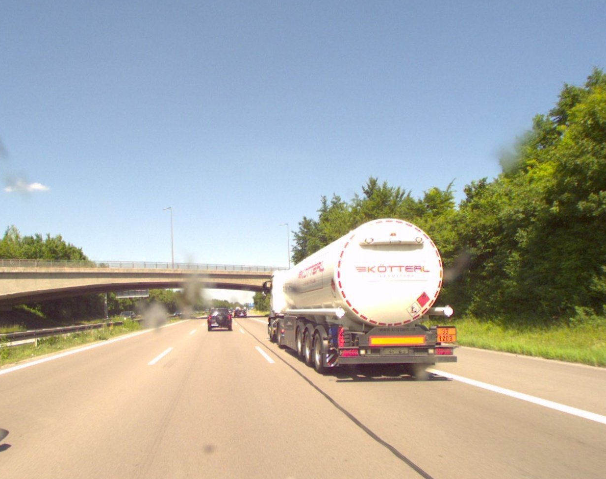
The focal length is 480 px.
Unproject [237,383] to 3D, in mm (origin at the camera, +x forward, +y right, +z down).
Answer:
(9535, -1407, 2938)

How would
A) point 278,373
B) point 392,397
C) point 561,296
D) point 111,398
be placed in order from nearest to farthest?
1. point 111,398
2. point 392,397
3. point 278,373
4. point 561,296

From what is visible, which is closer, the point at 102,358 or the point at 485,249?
the point at 102,358

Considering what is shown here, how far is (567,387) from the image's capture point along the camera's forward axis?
9.77m

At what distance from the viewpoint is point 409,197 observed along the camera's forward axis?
133 feet

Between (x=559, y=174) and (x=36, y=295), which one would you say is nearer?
(x=559, y=174)

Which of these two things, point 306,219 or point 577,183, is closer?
point 577,183

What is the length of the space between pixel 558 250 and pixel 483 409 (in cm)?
1644

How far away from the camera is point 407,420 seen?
259 inches

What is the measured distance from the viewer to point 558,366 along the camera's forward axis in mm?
13313

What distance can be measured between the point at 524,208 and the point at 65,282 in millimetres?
56311

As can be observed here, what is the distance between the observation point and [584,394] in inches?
355

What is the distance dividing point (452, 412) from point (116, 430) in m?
4.76

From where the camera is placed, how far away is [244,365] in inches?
505

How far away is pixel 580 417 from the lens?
7023mm

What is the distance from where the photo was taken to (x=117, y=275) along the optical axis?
66432mm

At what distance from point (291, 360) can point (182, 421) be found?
8.16 m

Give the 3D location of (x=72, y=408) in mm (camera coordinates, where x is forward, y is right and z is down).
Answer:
(6732, -3650, 2598)

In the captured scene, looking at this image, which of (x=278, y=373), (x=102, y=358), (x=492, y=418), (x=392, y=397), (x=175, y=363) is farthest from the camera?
(x=102, y=358)

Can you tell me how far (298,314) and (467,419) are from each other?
8378 mm

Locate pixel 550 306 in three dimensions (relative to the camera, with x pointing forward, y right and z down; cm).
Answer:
(2176, 990, 289)

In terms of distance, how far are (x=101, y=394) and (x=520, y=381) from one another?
8.41 meters

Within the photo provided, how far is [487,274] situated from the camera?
87.1 ft
